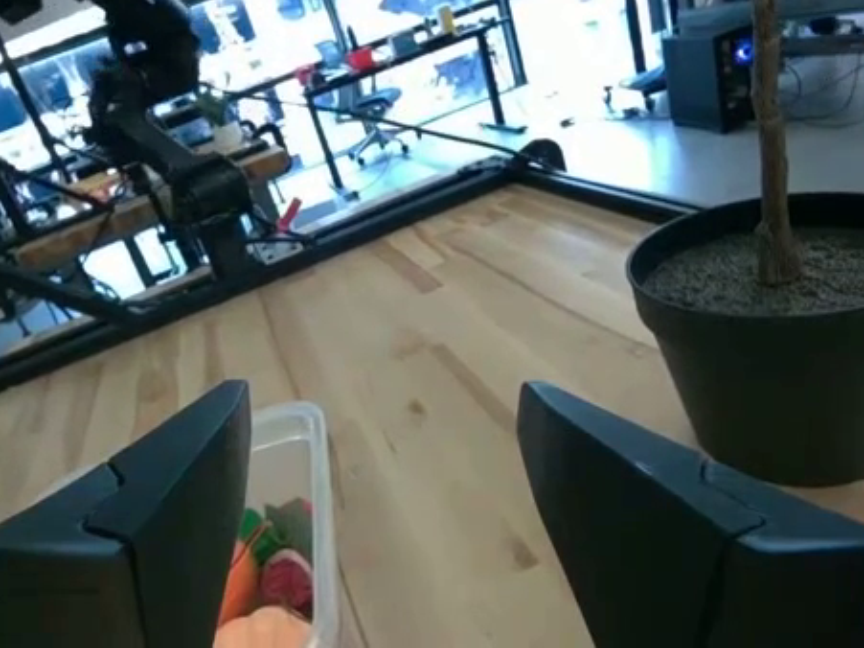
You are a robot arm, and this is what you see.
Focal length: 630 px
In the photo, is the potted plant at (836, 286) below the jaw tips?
No.
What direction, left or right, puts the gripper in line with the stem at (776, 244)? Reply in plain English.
From the hand's current position, the stem at (776, 244) is to the right.
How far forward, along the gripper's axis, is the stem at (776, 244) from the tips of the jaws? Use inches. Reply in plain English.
The forward distance from the fingertips along the gripper's pointing direction to the stem at (776, 244) is 6.2 inches.
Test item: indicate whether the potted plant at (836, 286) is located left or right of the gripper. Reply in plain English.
The potted plant at (836, 286) is positioned to the gripper's right.
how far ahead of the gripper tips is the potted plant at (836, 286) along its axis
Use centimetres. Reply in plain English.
To be level with the potted plant at (836, 286), the gripper must still advance 14.2 centimetres.
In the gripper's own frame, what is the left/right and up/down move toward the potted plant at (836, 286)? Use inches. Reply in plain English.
Aligning the claw with the potted plant at (836, 286) in the gripper's own frame takes 7.5 inches right and 1.0 inches down.
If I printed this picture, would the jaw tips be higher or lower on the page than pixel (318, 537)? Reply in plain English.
In the picture, the jaw tips appear higher than pixel (318, 537).
